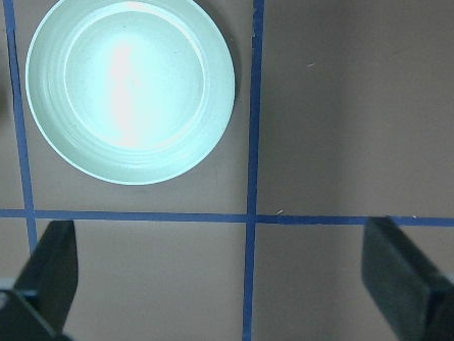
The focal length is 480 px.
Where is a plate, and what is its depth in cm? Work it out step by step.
Location: (131, 79)
Edge pixels: (26, 81), (235, 81)
Size in the image = 235 - 26 = 209 px
Actual size: about 19.7 cm
Distance = focal length * actual size / size in the image = 480 * 19.7 / 209 = 45.2 cm
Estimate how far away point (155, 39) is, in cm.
45.0
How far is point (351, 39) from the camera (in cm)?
44.4
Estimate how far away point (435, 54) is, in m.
0.442
